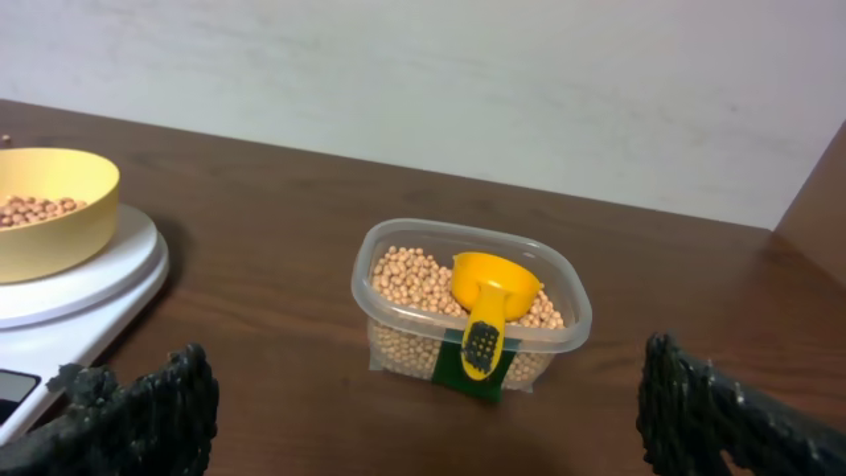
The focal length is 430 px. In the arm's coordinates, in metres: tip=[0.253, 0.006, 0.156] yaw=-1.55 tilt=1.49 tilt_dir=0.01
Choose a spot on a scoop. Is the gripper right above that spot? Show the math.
Scoop: pixel (489, 298)
Where the gripper would land: below the picture
Offset right in the picture ≈ 0.059 m
Offset up in the picture ≈ 0.166 m
Picture right, in the arm's axes = (cos(yaw), sin(yaw)) = (cos(-1.55), sin(-1.55)) = (0.021, -1.000)
Picture up, in the arm's axes = (-sin(yaw), cos(yaw)) = (1.000, 0.021)
Move = offset right × picture right + offset up × picture up = 0.059 × (0.021, -1.000) + 0.166 × (1.000, 0.021) = (0.167, -0.056) m
Goal = tip + move = (0.253, 0.006) + (0.167, -0.056) = (0.420, -0.050) m
Length of the move = √(0.167² + (-0.056)²) = 0.176 m
Lined up (within 0.02 m)? 0.176 ≥ 0.02, so no
